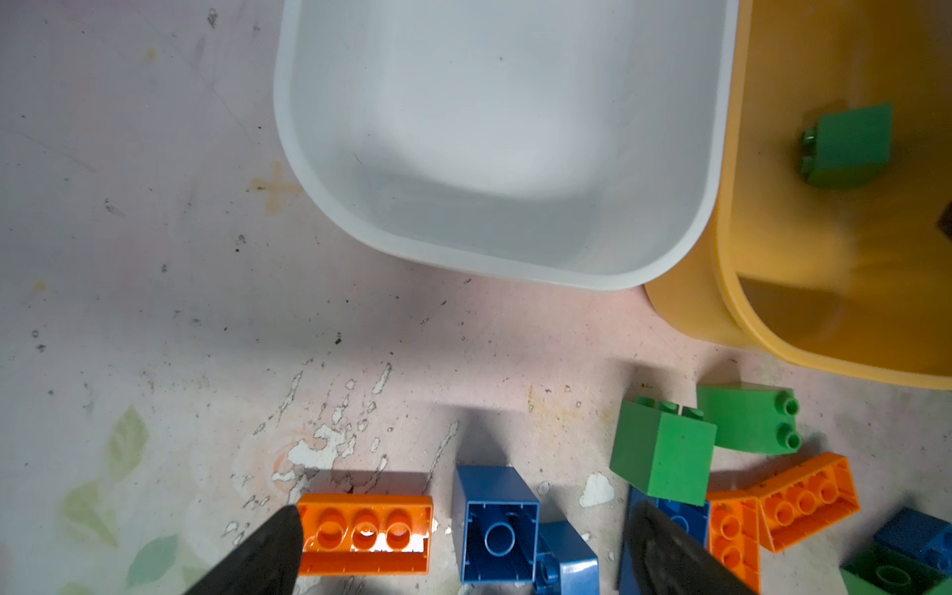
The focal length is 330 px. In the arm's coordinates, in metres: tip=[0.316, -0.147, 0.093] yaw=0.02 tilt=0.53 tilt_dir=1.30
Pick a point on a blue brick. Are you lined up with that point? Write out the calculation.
Blue brick: at (494, 501)
Where the gripper would land: (436, 430)
Offset right in the picture ~ 0.022 m
Offset up in the picture ~ -0.019 m
Picture right, in the arm's axes = (cos(yaw), sin(yaw)) = (cos(0.02), sin(0.02)) = (1.000, 0.020)
Picture up, in the arm's axes = (-sin(yaw), cos(yaw)) = (-0.020, 1.000)
Move = offset right * picture right + offset up * picture up = 0.022 * (1.000, 0.020) + (-0.019) * (-0.020, 1.000) = (0.022, -0.019) m
Goal = tip + move = (0.316, -0.147) + (0.022, -0.019) = (0.338, -0.166) m
Length of the move = sqrt(0.022**2 + (-0.019)**2) = 0.029 m
Lined up (within 0.02 m)? 0.029 >= 0.02, so no
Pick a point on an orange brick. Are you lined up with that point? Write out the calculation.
Orange brick: at (365, 534)
Where the gripper would land: (436, 430)
Offset right in the picture ~ -0.035 m
Offset up in the picture ~ -0.043 m
Picture right, in the arm's axes = (cos(yaw), sin(yaw)) = (cos(0.02), sin(0.02)) = (1.000, 0.020)
Picture up, in the arm's axes = (-sin(yaw), cos(yaw)) = (-0.020, 1.000)
Move = offset right * picture right + offset up * picture up = -0.035 * (1.000, 0.020) + (-0.043) * (-0.020, 1.000) = (-0.034, -0.044) m
Goal = tip + move = (0.316, -0.147) + (-0.034, -0.044) = (0.282, -0.191) m
Length of the move = sqrt((-0.034)**2 + (-0.044)**2) = 0.056 m
Lined up (within 0.02 m)? 0.056 >= 0.02, so no
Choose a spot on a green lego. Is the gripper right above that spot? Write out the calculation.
Green lego: at (662, 453)
Where the gripper would land: (436, 430)
Offset right in the picture ~ 0.106 m
Offset up in the picture ~ -0.007 m
Picture right, in the arm's axes = (cos(yaw), sin(yaw)) = (cos(0.02), sin(0.02)) = (1.000, 0.020)
Picture up, in the arm's axes = (-sin(yaw), cos(yaw)) = (-0.020, 1.000)
Move = offset right * picture right + offset up * picture up = 0.106 * (1.000, 0.020) + (-0.007) * (-0.020, 1.000) = (0.106, -0.005) m
Goal = tip + move = (0.316, -0.147) + (0.106, -0.005) = (0.422, -0.152) m
Length of the move = sqrt(0.106**2 + (-0.005)**2) = 0.106 m
Lined up (within 0.02 m)? 0.106 >= 0.02, so no
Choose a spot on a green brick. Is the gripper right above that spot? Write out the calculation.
Green brick: at (751, 412)
Where the gripper would land: (436, 430)
Offset right in the picture ~ 0.164 m
Offset up in the picture ~ 0.008 m
Picture right, in the arm's axes = (cos(yaw), sin(yaw)) = (cos(0.02), sin(0.02)) = (1.000, 0.020)
Picture up, in the arm's axes = (-sin(yaw), cos(yaw)) = (-0.020, 1.000)
Move = offset right * picture right + offset up * picture up = 0.164 * (1.000, 0.020) + 0.008 * (-0.020, 1.000) = (0.164, 0.011) m
Goal = tip + move = (0.316, -0.147) + (0.164, 0.011) = (0.480, -0.136) m
Length of the move = sqrt(0.164**2 + 0.011**2) = 0.164 m
Lined up (within 0.02 m)? 0.164 >= 0.02, so no
